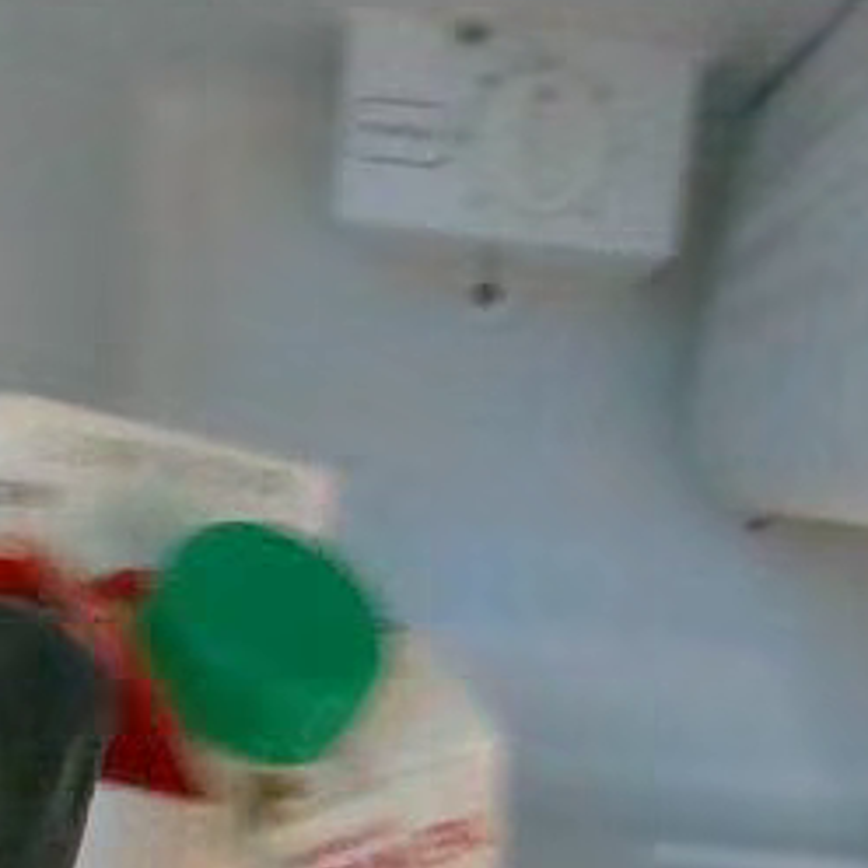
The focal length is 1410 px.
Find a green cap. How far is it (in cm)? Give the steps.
Position in the image: (264, 642)
Edges: (158, 585), (362, 700)
Size in pixels = √((362 − 158)² + (700 − 585)²) = 234 px
Actual size ≈ 2.5 cm
Depth = focal length × actual size / size in pixels = 1410 × 2.5 / 234 = 15.1 cm
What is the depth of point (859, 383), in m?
0.23
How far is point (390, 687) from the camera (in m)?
0.17
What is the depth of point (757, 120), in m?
0.35
